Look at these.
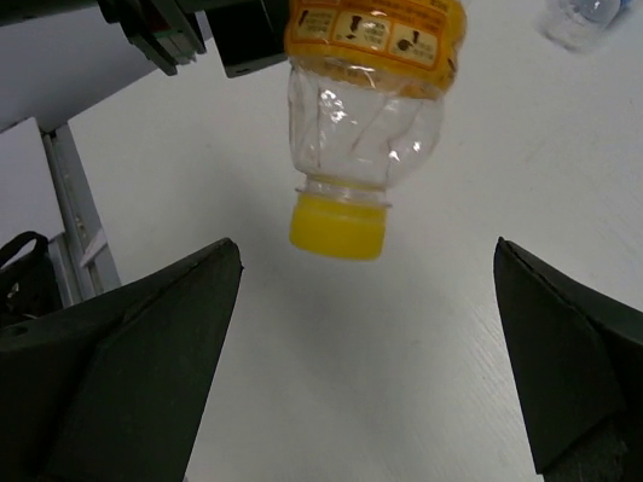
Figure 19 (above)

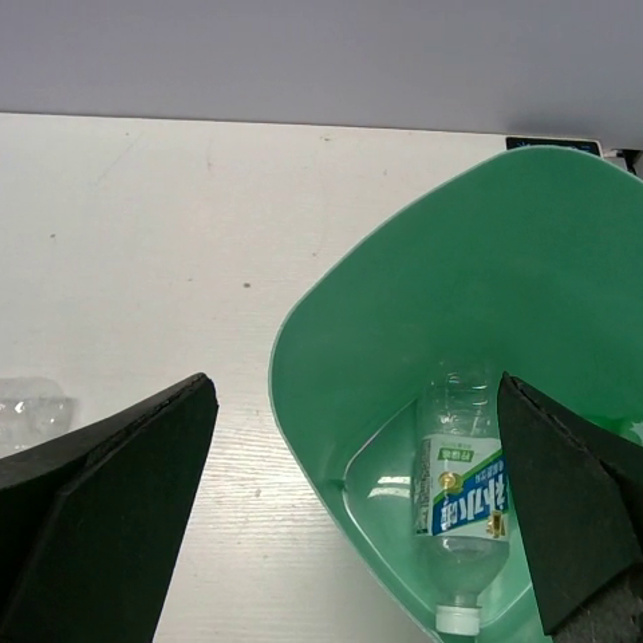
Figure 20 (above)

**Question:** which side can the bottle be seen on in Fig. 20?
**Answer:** Right.

